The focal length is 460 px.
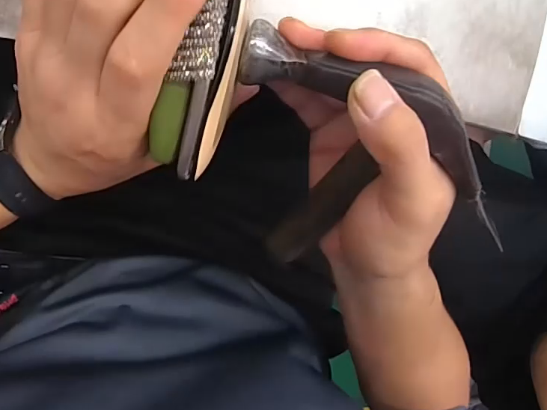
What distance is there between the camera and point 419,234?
0.661 ft

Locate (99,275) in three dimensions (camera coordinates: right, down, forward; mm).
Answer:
(-120, 52, 307)

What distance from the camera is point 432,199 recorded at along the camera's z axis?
19.2cm

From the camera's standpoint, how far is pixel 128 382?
0.231m

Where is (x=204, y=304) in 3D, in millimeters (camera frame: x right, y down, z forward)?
(-45, 69, 313)

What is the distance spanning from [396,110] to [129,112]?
104mm

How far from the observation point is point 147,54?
5.69 inches

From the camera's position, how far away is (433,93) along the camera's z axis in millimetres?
182

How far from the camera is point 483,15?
27.1 centimetres

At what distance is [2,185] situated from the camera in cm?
21.0

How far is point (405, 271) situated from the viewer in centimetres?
23.0

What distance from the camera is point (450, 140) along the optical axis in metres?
0.192

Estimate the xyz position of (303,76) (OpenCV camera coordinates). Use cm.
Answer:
(1.4, -5.3, 19.2)
